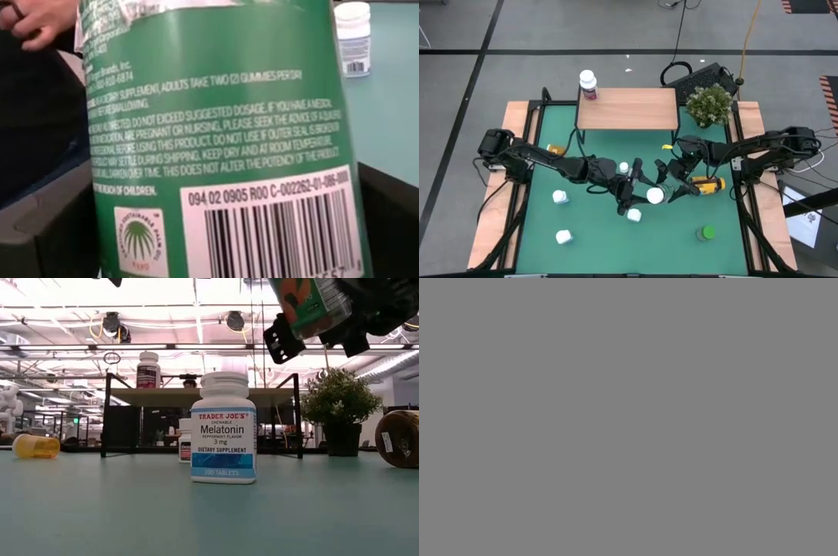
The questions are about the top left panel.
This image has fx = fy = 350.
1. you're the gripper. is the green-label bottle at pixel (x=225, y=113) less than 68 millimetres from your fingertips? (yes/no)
yes
